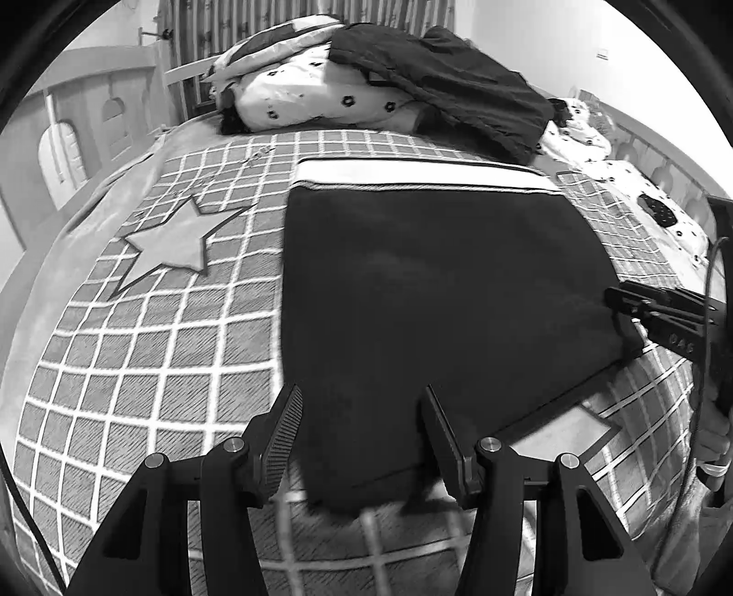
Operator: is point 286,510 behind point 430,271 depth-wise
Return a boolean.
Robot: false
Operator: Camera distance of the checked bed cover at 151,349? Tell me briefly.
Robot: The estimated depth of the checked bed cover at 151,349 from the camera is 16.7 centimeters.
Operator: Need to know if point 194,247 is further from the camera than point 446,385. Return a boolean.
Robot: true
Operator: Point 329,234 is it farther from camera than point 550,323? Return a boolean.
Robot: true
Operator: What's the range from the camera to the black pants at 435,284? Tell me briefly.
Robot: Relative to the camera, the black pants at 435,284 sits at a depth of 17.3 centimeters.
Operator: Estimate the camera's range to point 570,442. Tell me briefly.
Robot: Point 570,442 has a depth from the camera of 13.4 centimeters.
